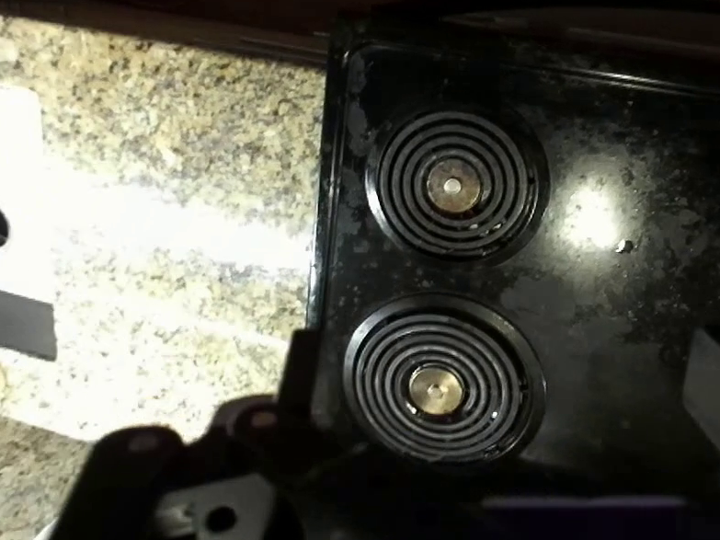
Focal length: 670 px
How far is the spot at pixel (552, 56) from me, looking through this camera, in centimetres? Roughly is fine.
63 centimetres
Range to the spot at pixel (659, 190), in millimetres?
643 millimetres
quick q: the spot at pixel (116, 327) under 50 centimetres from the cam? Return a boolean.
false
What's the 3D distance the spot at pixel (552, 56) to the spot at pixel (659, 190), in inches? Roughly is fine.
6 inches
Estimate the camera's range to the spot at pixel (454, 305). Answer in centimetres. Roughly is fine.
73 centimetres
